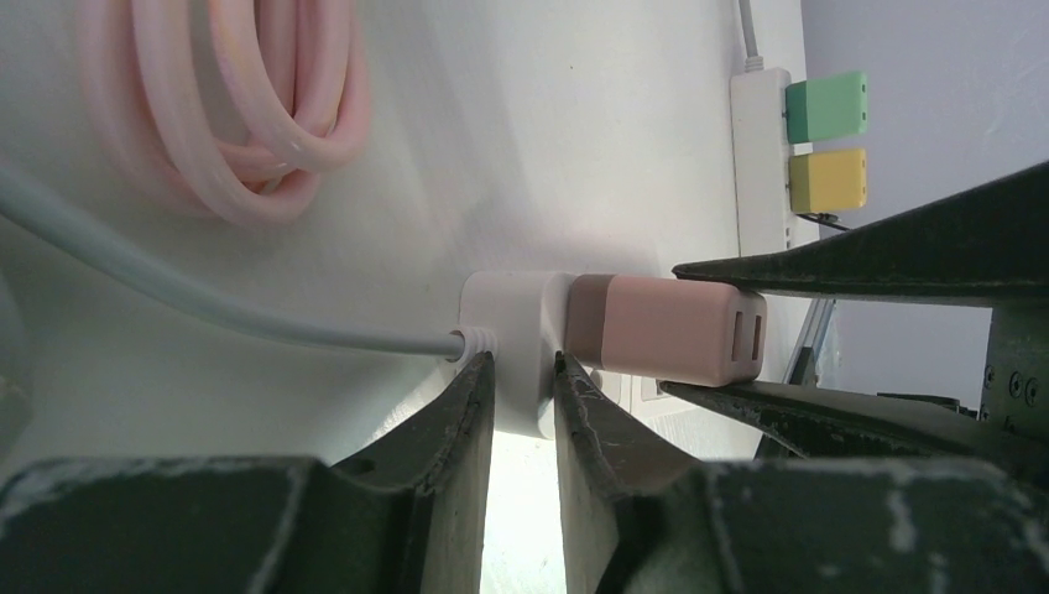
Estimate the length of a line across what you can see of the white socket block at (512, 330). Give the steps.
Physical size ~ 4.4 cm
Edges: (499, 430), (520, 273)
Size in the image = sqrt((520 - 499)**2 + (430 - 273)**2) = 158 px
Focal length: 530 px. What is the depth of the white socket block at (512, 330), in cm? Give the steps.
Depth = focal length * physical size / size in the image = 530 * 4.4 / 158 = 14.8 cm
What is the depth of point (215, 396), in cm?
10.6
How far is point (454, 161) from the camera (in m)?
0.158
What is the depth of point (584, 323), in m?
0.142
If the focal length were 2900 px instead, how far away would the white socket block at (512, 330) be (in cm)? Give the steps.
Depth = focal length * physical size / size in the image = 2900 * 4.4 / 158 = 80.8 cm
